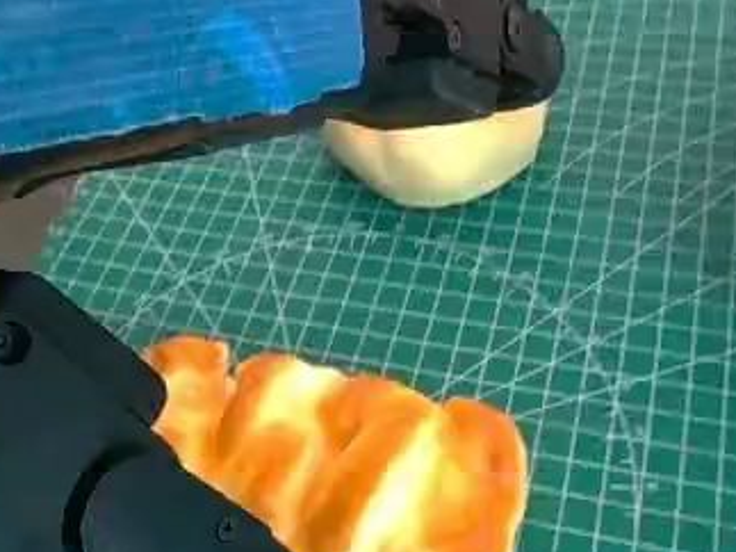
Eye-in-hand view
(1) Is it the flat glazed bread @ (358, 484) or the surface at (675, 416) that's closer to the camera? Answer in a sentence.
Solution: Out of the flat glazed bread @ (358, 484) and the surface at (675, 416), closest to the camera is the flat glazed bread @ (358, 484).
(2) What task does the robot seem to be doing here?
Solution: Probably picking up or moving an object
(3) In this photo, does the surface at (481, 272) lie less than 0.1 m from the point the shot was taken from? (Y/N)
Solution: N
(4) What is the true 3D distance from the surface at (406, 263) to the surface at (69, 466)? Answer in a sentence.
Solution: The surface at (406, 263) and the surface at (69, 466) are 0.208 m apart.
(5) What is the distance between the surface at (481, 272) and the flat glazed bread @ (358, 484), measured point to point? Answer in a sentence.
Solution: As the crow flies, the surface at (481, 272) to the flat glazed bread @ (358, 484) is 0.105 m.
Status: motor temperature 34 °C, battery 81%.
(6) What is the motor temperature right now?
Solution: 34 °C
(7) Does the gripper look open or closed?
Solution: It looks open
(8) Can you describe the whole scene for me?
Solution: A green cutting mat with a white grid and curved markings covers most of the view. An orange-brown, bread-like object with ridges sits near the bottom, and a rounded cream-coloured object is partly hidden near the top. Black gripper parts and a blue panel come in from the left and top.
